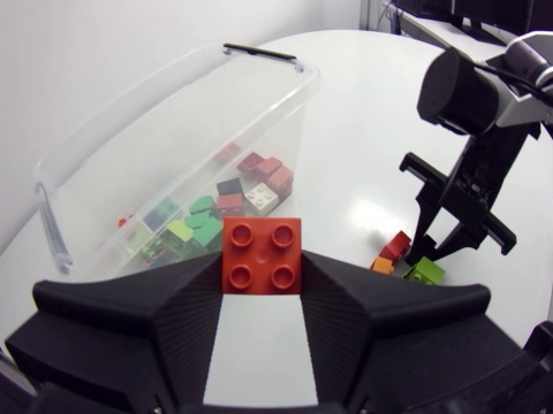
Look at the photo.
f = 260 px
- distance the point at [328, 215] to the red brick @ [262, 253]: 0.25 m
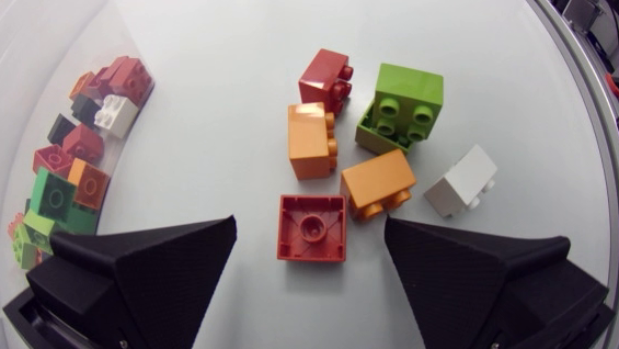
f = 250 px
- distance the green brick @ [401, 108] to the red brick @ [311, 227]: 0.07 m
